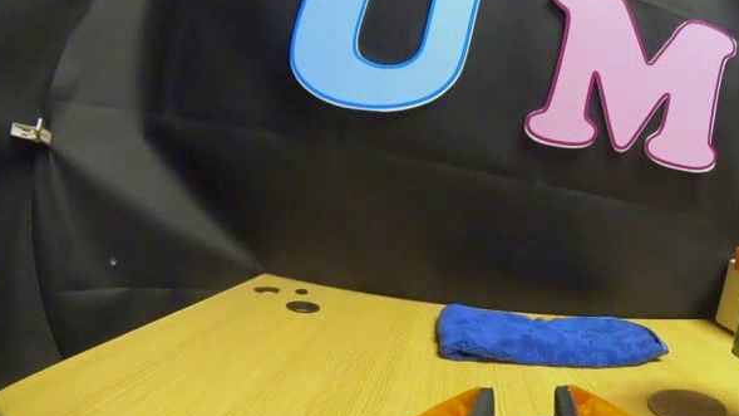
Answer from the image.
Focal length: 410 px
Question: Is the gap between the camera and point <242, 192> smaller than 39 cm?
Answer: No

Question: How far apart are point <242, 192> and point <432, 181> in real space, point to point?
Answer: About 33.4 cm

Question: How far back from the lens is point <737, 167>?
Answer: About 48.7 cm

